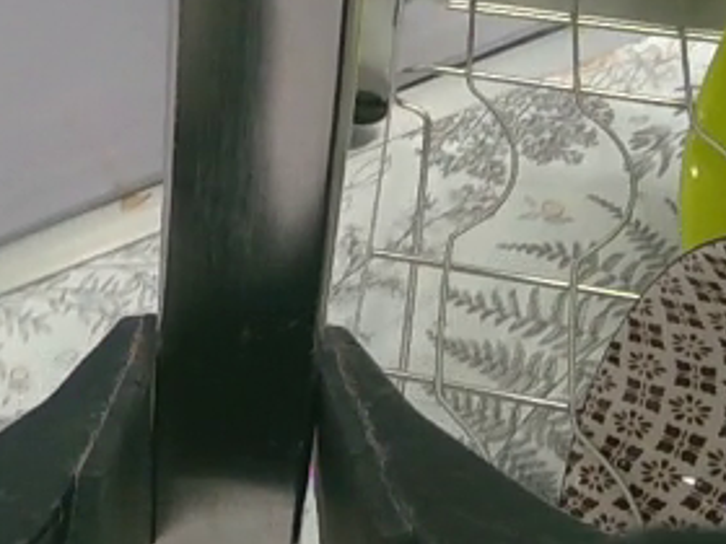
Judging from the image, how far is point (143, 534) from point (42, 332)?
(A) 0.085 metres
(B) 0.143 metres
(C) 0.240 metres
(C) 0.240 metres
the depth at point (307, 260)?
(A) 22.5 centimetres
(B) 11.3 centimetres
(B) 11.3 centimetres
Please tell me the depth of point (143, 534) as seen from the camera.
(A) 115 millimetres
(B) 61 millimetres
(A) 115 millimetres
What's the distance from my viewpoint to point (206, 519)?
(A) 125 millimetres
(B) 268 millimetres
(A) 125 millimetres
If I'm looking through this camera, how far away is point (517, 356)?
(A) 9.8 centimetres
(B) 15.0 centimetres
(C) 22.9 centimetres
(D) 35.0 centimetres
(D) 35.0 centimetres
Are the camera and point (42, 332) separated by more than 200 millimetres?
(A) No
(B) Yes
(B) Yes
